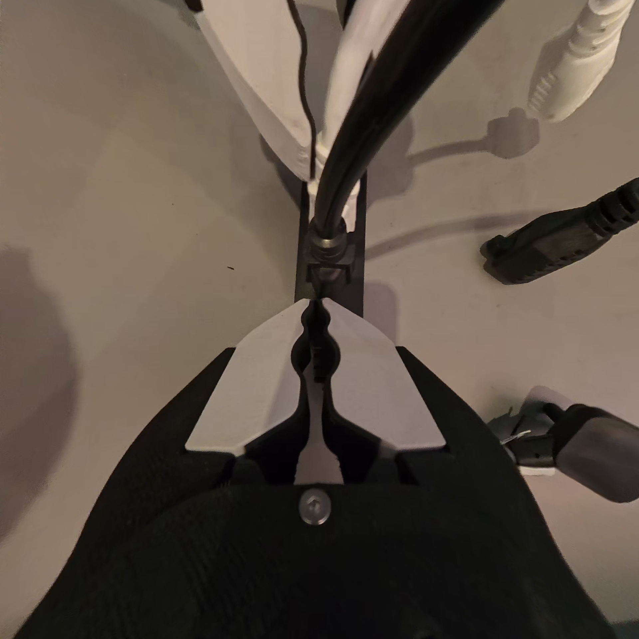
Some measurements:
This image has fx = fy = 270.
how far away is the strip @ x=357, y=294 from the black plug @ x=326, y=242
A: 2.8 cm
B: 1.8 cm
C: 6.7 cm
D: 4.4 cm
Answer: C
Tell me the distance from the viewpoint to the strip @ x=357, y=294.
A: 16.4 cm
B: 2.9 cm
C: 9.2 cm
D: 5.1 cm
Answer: A
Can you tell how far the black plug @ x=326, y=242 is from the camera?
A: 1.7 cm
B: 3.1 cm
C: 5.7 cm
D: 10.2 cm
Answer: D
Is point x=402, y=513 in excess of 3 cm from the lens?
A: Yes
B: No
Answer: A
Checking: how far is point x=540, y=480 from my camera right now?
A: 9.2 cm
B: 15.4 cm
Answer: B
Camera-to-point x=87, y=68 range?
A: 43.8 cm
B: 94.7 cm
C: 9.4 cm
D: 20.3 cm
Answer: D
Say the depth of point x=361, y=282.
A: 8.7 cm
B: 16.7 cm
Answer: B
